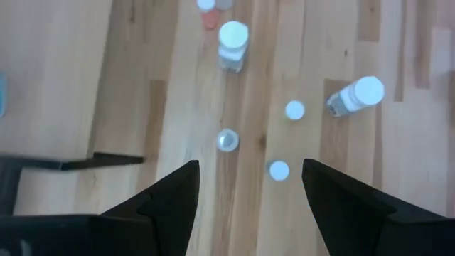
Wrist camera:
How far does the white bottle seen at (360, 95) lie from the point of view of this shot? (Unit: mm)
302 millimeters

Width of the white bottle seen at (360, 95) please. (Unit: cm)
3.6 centimeters

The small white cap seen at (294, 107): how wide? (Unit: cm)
2.6 centimeters

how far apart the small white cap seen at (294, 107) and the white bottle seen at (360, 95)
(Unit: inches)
3.4 inches

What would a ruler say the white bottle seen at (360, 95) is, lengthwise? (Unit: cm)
8.5 centimeters

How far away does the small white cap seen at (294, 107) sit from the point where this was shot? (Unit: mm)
323 millimeters

